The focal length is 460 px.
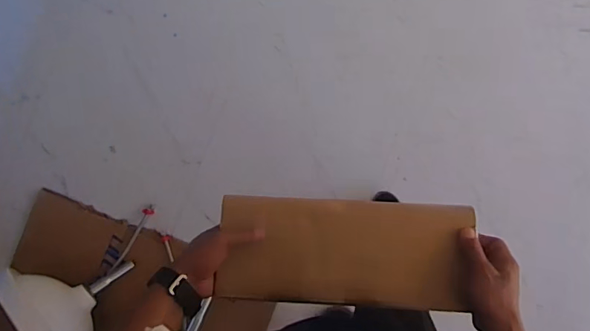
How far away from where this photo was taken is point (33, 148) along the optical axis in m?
1.76

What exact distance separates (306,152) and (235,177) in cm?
26.5

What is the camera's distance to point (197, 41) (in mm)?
1600

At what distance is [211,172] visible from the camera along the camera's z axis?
161.1 cm

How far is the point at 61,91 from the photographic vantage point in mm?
1694

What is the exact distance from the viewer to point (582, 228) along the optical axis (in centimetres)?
152.7

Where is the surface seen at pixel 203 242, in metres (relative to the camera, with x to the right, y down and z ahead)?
(-0.122, 0.103, 0.616)

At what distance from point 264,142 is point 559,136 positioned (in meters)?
1.00

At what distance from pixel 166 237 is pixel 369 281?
1139 millimetres

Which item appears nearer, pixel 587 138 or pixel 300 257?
pixel 300 257

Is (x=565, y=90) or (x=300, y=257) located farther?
(x=565, y=90)

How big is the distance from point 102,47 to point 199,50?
356mm

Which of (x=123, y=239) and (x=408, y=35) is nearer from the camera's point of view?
(x=408, y=35)

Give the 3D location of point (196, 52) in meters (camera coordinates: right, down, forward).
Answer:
(-0.343, -0.395, 1.601)

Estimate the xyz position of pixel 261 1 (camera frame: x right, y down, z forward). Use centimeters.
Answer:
(-11.2, -55.8, 155.6)

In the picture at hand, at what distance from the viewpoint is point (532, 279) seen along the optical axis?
5.050 feet

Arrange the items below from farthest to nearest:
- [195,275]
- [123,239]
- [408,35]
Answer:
[123,239] → [408,35] → [195,275]

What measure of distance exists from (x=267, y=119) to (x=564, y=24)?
105.2 cm

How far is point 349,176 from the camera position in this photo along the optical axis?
1582 millimetres

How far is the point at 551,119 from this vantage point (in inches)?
60.80

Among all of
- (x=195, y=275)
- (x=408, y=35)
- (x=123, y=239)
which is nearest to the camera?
(x=195, y=275)

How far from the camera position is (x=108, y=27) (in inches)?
64.03

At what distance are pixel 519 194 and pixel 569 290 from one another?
351 millimetres
